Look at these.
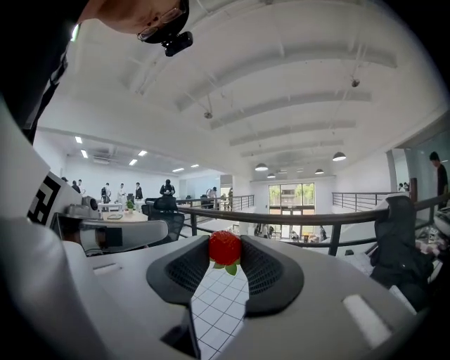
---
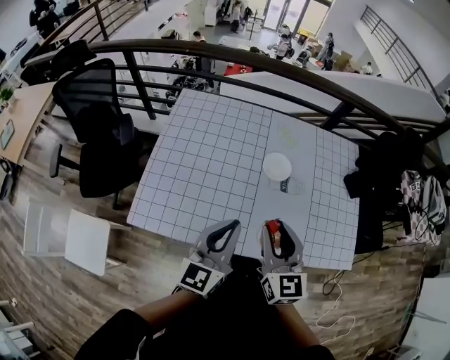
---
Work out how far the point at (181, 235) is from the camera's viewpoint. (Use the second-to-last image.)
Around 1.29 m
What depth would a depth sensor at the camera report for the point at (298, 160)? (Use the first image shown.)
Around 5.17 m
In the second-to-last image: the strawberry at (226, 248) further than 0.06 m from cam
Yes
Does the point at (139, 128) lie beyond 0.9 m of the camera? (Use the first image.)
Yes
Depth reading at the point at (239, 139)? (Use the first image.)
Around 4.65 m
